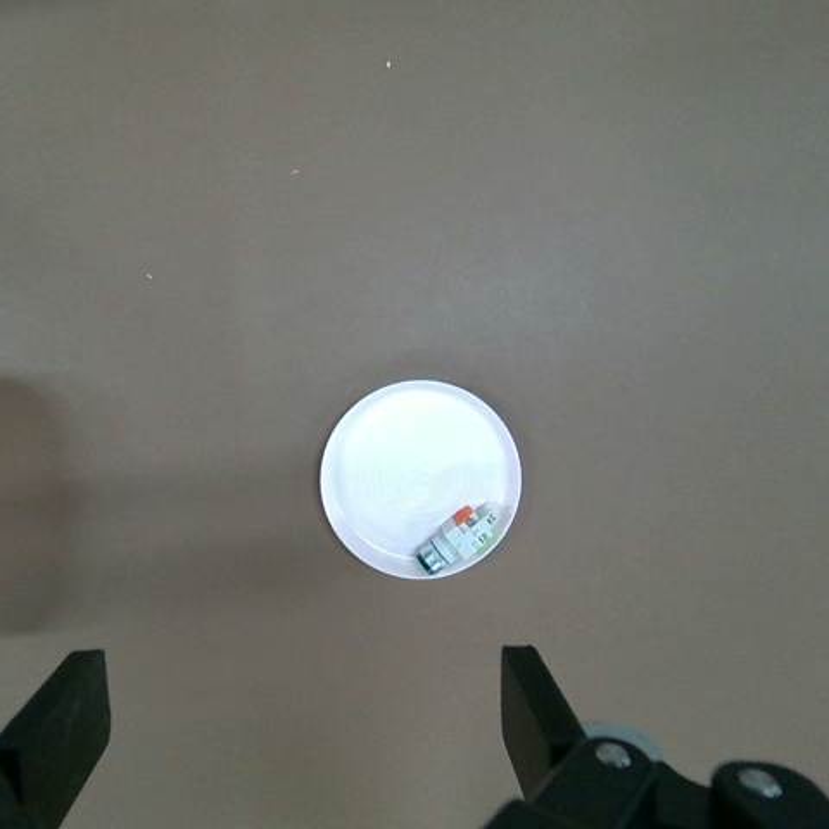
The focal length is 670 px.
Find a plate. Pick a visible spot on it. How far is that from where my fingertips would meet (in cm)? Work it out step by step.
Where the fingertips would meet: at (305, 660), depth ≈ 16.4 cm
Plate: at (420, 449), depth ≈ 62.3 cm
Ahead = object depth - fingertip depth = 62.3 - 16.4 = 45.9 cm
Right of the fingertips ≈ 7.7 cm
Down from the fingertips ≈ -2.9 cm
Total distance = √(ahead² + right² + down²) = √(45.9² + 7.7² + (-2.9)²) = 46.6 cm
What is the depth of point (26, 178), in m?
0.626
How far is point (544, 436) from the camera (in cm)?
62.4
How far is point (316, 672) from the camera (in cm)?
64.7
